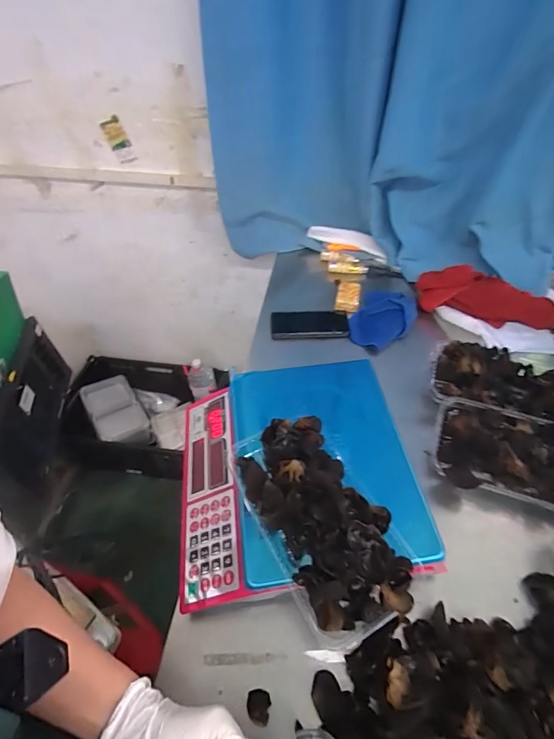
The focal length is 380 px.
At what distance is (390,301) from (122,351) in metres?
1.162

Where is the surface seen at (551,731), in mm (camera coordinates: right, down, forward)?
(252, 333, 349)

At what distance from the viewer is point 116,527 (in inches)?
52.72

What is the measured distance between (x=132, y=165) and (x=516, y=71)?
2.888 ft

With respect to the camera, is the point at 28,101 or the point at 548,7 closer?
the point at 548,7

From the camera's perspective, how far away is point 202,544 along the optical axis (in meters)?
0.481

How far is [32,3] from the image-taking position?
2.498 ft

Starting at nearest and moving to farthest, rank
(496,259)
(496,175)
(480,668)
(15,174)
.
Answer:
(480,668)
(496,175)
(496,259)
(15,174)

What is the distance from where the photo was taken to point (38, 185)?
3.678 ft

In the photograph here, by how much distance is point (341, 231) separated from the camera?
3.198ft

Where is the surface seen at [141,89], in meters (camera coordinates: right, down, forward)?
(-0.310, -0.638, 0.865)

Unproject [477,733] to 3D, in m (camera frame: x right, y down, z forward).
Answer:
(0.183, 0.333, 0.347)

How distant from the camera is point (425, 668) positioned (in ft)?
1.335

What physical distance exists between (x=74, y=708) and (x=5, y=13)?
1.203 m

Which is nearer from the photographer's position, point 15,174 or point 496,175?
point 496,175

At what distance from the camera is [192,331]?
142.7 cm

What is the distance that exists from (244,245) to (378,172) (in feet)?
1.248

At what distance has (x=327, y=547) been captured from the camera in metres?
0.396

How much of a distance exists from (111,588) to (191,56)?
4.501ft

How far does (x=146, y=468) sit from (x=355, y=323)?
1044 mm

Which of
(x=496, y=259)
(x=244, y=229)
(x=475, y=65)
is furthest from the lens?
(x=244, y=229)

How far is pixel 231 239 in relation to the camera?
1018 mm

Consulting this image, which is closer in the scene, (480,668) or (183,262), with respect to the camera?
(480,668)
